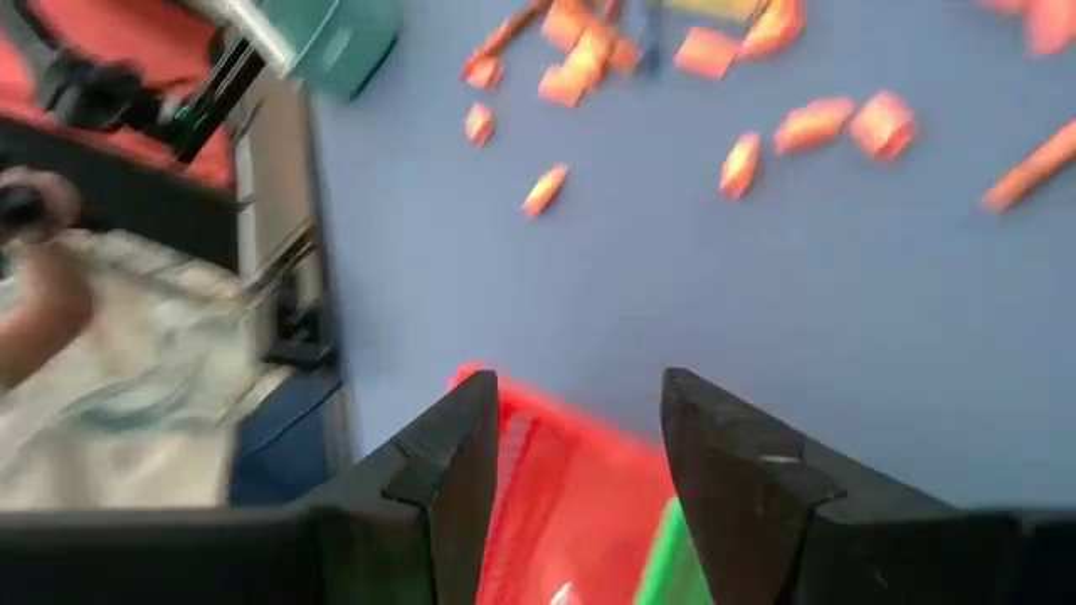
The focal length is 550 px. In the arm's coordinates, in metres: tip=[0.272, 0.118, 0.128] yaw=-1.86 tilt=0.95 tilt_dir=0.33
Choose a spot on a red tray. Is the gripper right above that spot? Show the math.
Red tray: pixel (564, 503)
Going straight down, the gripper lands at: (785, 447)
Gap right in the image ≈ -0.102 m
Gap up in the image ≈ -0.019 m
Image right, in the arm's axes = (cos(yaw), sin(yaw)) = (cos(-1.86), sin(-1.86)) = (-0.285, -0.958)
Image up, in the arm's axes = (-sin(yaw), cos(yaw)) = (0.958, -0.285)
Move = gap right × image right + gap up × image up = -0.102 × (-0.285, -0.958) + (-0.019) × (0.958, -0.285) = (0.011, 0.103) m
New position = tip + move = (0.272, 0.118) + (0.011, 0.103) = (0.283, 0.221) m
Distance to move = √(0.011² + 0.103²) = 0.104 m
Lined up (within 0.02 m)? 0.104 ≥ 0.02, so no
